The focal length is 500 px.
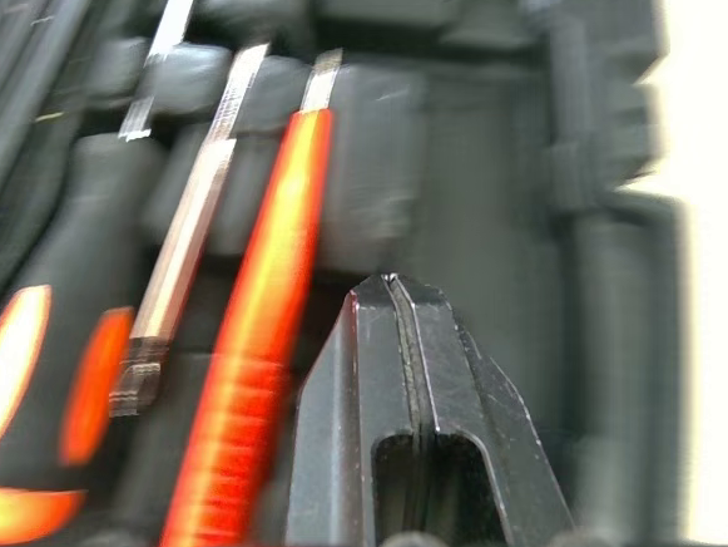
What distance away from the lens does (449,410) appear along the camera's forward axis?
0.203 feet

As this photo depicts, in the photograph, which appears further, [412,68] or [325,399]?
[412,68]

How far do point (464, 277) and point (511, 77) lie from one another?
0.06 m

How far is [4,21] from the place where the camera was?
0.384ft

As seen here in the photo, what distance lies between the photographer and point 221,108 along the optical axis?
117mm

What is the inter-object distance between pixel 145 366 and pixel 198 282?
0.81 inches

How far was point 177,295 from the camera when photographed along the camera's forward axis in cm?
10.4

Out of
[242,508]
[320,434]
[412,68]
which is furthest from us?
[412,68]

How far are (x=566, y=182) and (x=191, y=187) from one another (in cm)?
8.3

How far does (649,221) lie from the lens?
0.316 feet

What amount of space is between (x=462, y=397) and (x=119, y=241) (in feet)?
0.26

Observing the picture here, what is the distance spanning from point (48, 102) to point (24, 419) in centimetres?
7.2

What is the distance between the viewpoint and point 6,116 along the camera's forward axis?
0.353ft

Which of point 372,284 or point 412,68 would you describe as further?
point 412,68

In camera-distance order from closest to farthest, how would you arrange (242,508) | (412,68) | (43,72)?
(242,508) < (43,72) < (412,68)

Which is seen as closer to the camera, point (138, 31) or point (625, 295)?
point (625, 295)

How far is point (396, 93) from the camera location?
11.4 centimetres

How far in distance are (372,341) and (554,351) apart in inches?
2.10

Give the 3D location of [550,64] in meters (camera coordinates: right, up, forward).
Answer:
(0.045, 0.051, 0.120)

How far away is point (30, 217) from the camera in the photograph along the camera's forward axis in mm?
106

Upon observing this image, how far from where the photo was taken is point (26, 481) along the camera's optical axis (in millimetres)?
86

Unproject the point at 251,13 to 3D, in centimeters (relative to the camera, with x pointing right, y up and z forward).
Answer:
(-2.9, 6.6, 12.3)

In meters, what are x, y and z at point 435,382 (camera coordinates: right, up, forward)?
(0.009, -0.014, 0.065)
